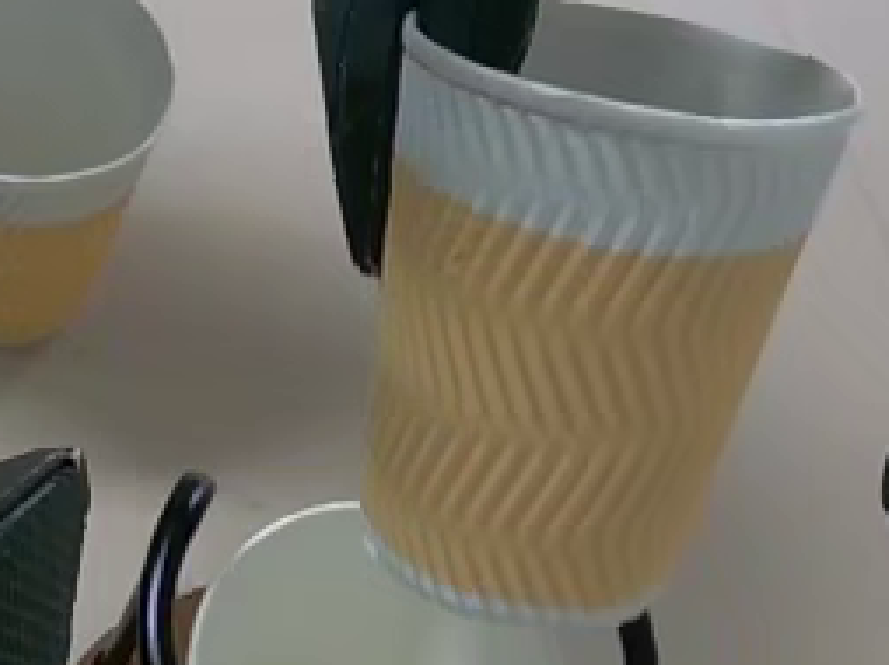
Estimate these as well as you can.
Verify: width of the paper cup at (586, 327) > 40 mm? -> yep
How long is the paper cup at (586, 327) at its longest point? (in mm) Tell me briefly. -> Maybe 99 mm.
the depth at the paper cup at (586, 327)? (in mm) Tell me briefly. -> About 197 mm from the camera.
